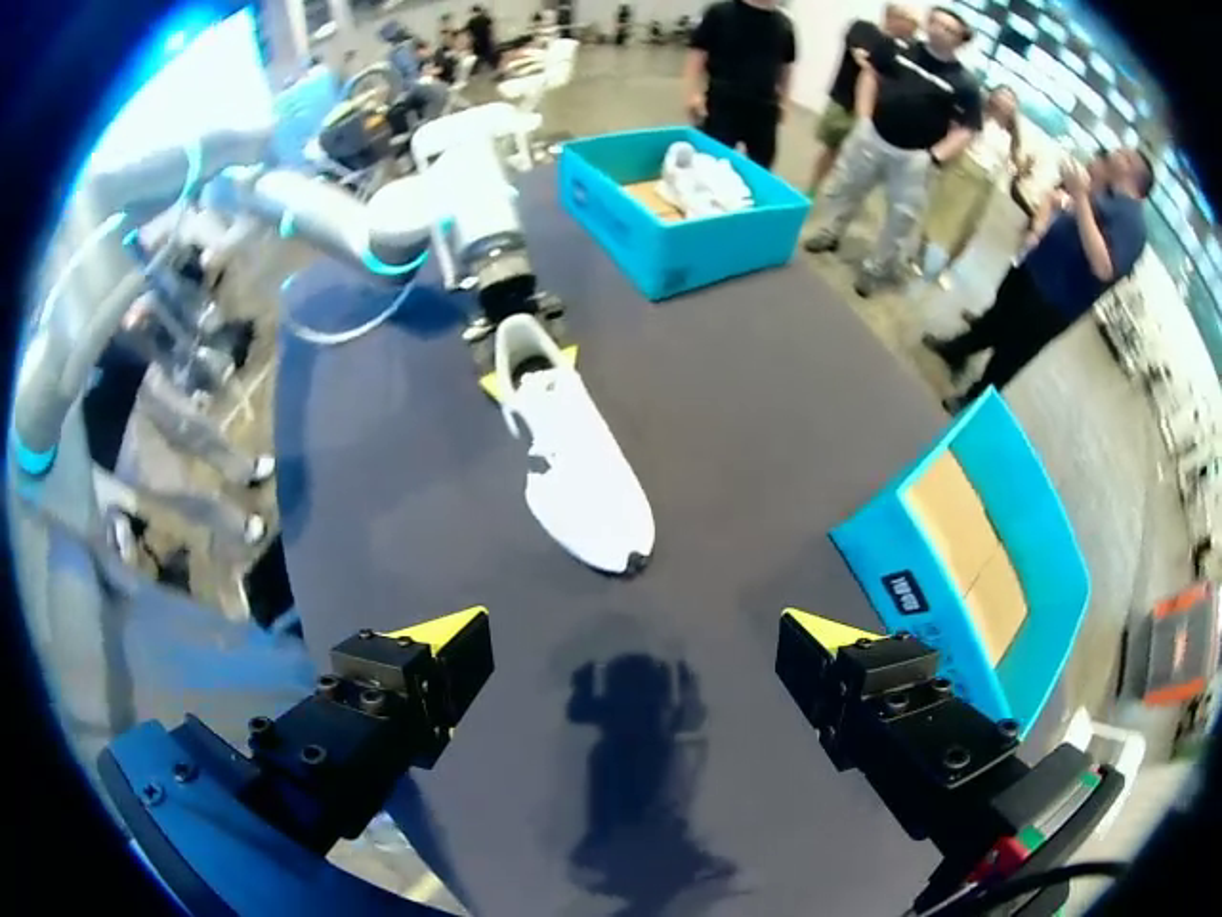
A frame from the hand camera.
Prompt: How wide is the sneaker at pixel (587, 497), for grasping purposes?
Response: 91 mm

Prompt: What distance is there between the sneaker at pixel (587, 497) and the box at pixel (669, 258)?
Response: 352 mm

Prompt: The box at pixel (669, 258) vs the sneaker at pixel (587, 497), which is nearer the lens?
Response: The sneaker

